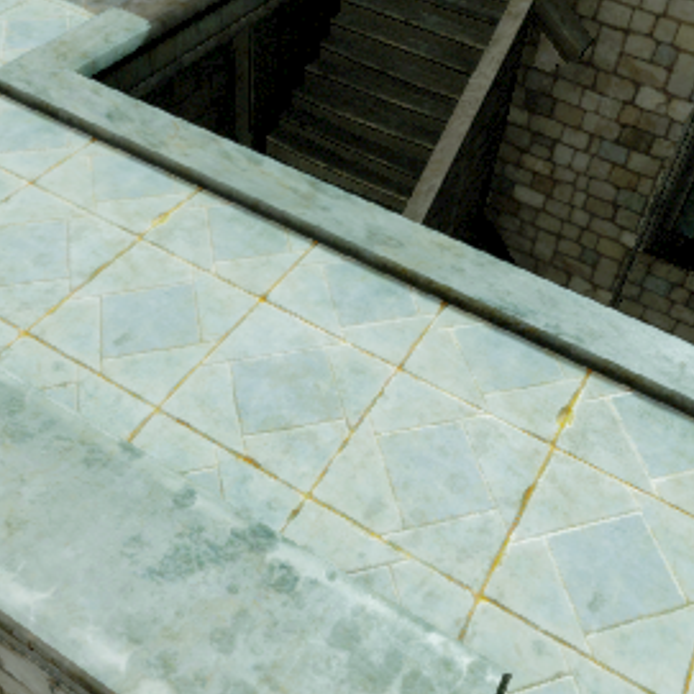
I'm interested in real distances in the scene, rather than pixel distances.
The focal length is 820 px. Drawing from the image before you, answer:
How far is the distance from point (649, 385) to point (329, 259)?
92.3 inches

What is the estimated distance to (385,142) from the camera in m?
10.7

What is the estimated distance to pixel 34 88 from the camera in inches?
270

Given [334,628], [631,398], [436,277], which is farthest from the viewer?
[436,277]

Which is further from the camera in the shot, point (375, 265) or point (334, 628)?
point (375, 265)

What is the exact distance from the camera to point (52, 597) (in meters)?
2.52

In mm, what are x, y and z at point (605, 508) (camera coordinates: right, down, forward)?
(1493, 889, 4805)

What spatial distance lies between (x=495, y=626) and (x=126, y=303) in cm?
303

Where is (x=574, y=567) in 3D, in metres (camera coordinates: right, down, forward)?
(1.24, 1.15, 4.58)

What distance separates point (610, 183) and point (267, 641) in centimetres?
1140

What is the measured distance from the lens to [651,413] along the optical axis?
5.24 metres

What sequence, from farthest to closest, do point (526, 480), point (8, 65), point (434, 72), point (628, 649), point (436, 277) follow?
point (434, 72) > point (8, 65) > point (436, 277) > point (526, 480) > point (628, 649)

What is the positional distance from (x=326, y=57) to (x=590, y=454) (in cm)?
789

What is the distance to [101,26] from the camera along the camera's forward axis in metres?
7.57

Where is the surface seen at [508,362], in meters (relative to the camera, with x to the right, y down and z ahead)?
(1.08, 0.07, 5.43)

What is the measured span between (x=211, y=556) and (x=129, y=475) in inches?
16.4

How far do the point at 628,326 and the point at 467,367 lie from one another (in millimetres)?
1197

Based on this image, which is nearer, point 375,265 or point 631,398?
point 631,398

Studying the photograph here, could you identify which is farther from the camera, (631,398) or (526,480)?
(631,398)

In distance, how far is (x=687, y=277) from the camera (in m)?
12.9

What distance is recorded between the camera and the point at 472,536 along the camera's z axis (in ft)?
15.3

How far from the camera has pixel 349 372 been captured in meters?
5.30

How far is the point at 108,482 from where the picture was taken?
2.83m
